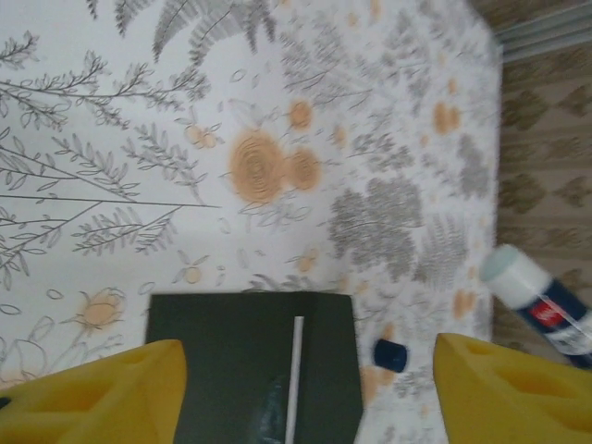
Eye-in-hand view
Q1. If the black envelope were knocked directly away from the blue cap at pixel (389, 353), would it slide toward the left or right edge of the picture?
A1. left

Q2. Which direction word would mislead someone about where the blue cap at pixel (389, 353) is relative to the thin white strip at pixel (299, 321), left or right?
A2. left

